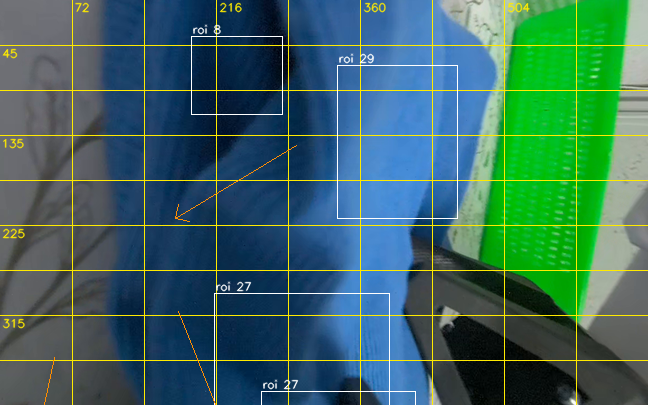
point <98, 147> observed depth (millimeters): 66
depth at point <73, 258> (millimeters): 65
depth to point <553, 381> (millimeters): 146
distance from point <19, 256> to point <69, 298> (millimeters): 12
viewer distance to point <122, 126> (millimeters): 66
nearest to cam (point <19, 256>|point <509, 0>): point <19, 256>
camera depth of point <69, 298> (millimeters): 65
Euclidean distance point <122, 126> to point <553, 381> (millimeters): 159
